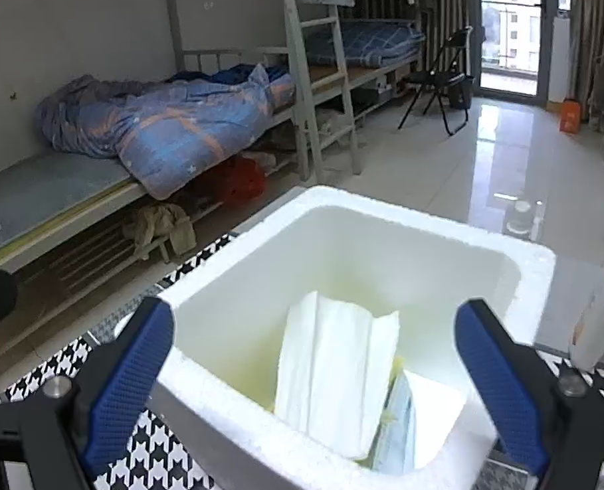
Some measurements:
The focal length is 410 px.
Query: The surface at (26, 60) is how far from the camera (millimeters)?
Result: 1616 mm.
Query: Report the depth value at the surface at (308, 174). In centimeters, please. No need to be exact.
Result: 233 cm.
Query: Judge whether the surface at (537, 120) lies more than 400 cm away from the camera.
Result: No.
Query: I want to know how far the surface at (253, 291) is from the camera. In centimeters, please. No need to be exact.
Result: 24 cm.
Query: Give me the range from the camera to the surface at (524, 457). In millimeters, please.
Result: 69 mm.
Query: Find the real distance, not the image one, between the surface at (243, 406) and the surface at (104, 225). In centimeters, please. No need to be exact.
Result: 194 cm.
